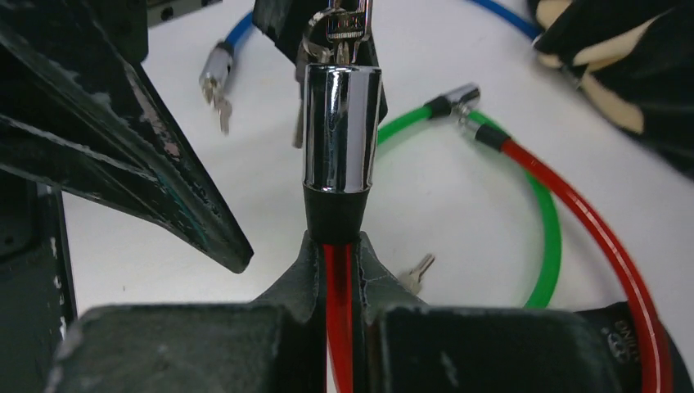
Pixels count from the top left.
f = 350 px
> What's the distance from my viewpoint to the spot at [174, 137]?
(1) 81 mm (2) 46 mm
1
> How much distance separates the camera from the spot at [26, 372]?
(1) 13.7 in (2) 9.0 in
2
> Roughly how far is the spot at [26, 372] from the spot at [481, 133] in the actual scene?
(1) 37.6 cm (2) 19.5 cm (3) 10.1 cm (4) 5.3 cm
1
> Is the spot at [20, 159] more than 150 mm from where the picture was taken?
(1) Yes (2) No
2
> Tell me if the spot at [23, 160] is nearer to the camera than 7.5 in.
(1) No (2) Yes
2
